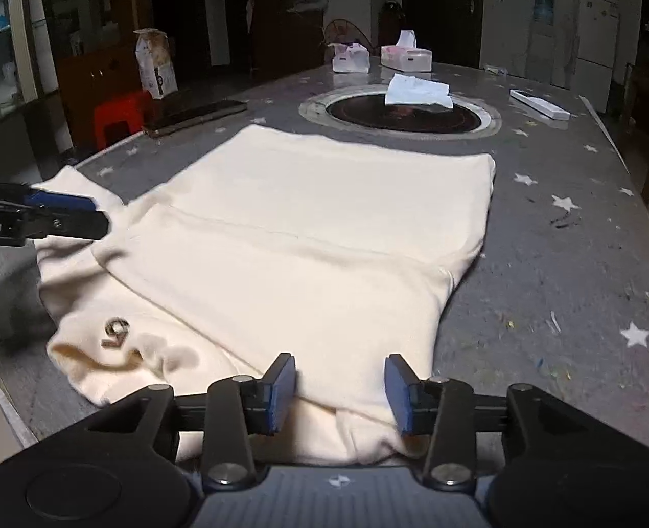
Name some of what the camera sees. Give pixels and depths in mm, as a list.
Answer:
- grey star-patterned table (568, 275): 226 mm
- dark flat bar (194, 115): 536 mm
- white strip (541, 104): 574 mm
- round dark hotplate (401, 118): 512 mm
- white tissue (418, 92): 622 mm
- red stool (118, 118): 1731 mm

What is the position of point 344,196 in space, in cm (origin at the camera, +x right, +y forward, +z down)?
(1.6, 30.3, -5.4)

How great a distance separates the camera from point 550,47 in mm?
3391

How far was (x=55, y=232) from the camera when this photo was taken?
0.19 metres

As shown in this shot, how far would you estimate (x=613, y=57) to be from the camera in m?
2.82

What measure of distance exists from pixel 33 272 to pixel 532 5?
16.746ft

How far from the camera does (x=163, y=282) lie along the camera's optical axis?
0.22 meters

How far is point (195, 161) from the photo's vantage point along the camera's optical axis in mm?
404

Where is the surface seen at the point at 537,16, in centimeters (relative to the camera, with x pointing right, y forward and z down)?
(249.4, 328.0, -297.1)

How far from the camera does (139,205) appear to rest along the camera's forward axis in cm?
29.0

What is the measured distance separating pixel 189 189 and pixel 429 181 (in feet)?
0.70

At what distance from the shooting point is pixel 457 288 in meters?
0.22

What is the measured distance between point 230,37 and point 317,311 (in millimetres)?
5162

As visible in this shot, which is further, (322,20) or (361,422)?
(322,20)

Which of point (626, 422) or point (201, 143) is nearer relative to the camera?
point (626, 422)

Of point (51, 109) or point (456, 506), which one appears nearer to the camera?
point (456, 506)

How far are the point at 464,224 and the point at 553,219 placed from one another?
100mm

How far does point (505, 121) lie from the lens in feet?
1.68
